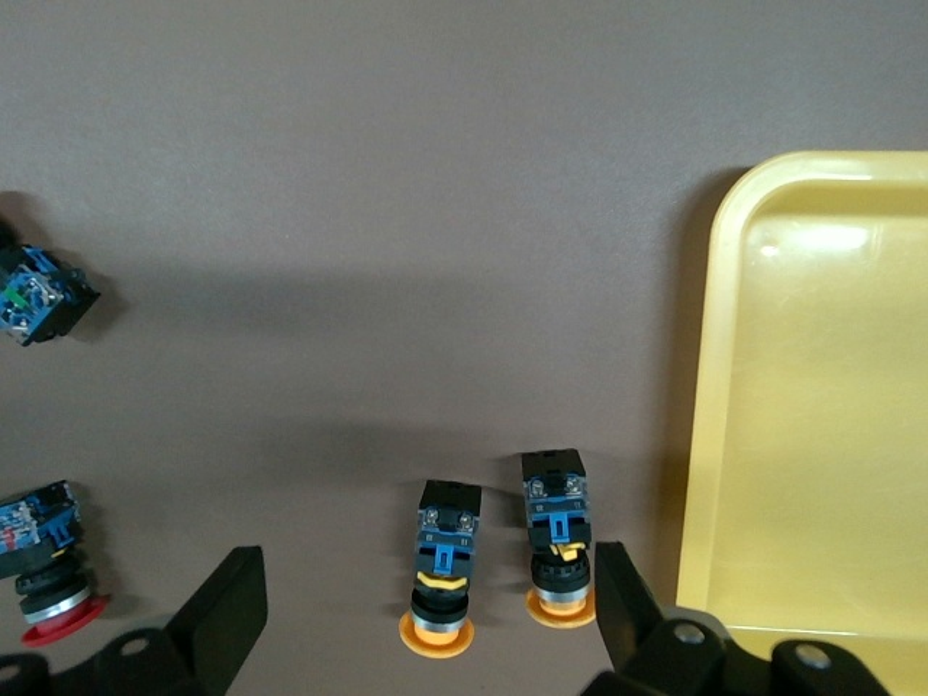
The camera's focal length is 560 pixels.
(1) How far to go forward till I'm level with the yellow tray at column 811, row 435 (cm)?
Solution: 11.3 centimeters.
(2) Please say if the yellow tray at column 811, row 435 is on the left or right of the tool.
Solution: Right.
